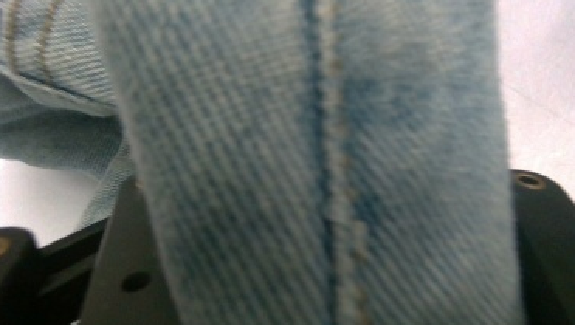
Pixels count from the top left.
<question>Point to the denim, then give the depth in centimeters.</question>
<answer>(320, 127), 5.2 centimetres</answer>
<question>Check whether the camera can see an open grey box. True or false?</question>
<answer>False</answer>
